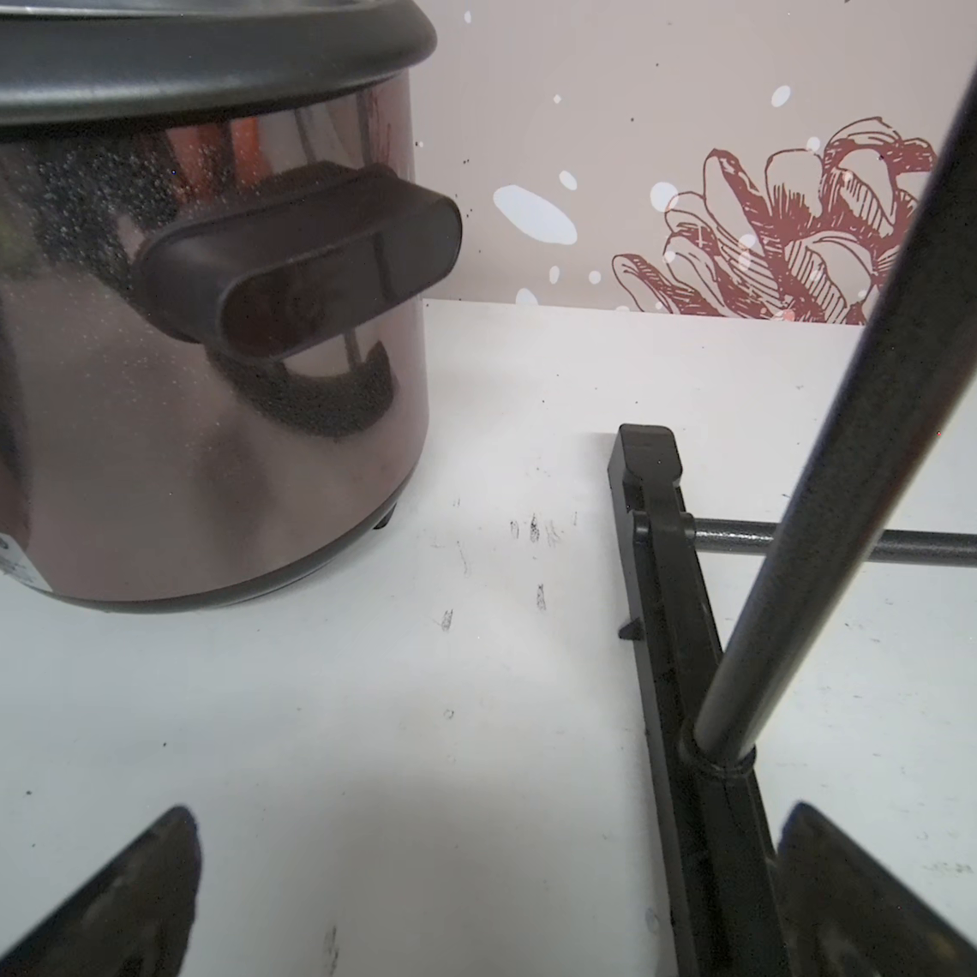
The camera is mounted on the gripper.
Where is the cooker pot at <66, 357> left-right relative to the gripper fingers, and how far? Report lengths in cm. 9.9 centimetres to the left.
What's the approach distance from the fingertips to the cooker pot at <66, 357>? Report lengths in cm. Approx. 7.5 centimetres.
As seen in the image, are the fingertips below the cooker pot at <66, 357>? Yes.
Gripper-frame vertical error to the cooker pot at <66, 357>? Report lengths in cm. 5.5 centimetres up.
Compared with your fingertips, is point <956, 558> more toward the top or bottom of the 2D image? Top.
